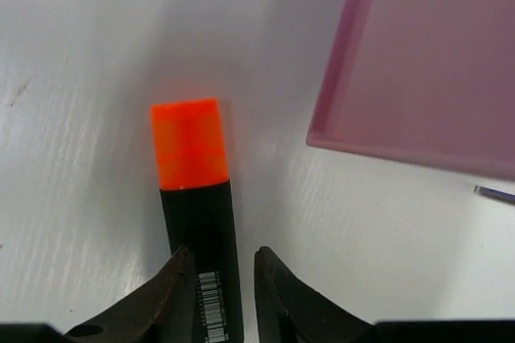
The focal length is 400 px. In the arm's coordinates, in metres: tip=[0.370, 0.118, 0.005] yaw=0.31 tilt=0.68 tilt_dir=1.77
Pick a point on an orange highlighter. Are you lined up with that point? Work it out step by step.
Orange highlighter: pixel (193, 204)
Spot straight below the gripper: (221, 249)
Error right in the image ≈ -0.011 m
Error up in the image ≈ 0.018 m
Image right, in the arm's axes = (cos(yaw), sin(yaw)) = (cos(0.31), sin(0.31)) = (0.952, 0.305)
Image up, in the arm's axes = (-sin(yaw), cos(yaw)) = (-0.305, 0.952)
Move = error right · image right + error up · image up = -0.011 · (0.952, 0.305) + 0.018 · (-0.305, 0.952) = (-0.016, 0.014) m
New position = tip + move = (0.370, 0.118) + (-0.016, 0.014) = (0.354, 0.132) m
Distance to move = √((-0.016)² + 0.014²) = 0.021 m
Lined up (within 0.02 m)? 0.021 ≥ 0.02, so no
